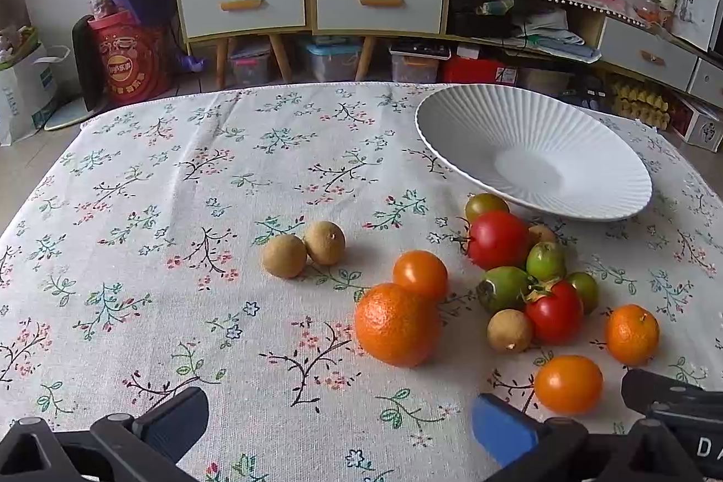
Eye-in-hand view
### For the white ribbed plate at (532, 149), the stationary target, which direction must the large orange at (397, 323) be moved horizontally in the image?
Right

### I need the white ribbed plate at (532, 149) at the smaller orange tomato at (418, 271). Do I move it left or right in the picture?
Left

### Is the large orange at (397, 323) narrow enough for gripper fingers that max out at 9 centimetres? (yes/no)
Yes

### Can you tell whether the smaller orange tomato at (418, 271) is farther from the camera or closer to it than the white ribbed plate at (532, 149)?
Closer

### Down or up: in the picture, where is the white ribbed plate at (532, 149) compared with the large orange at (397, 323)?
Up

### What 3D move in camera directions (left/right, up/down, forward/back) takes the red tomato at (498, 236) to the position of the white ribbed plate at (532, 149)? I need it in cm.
Right by 8.4 centimetres; up by 10.3 centimetres; forward by 10.2 centimetres

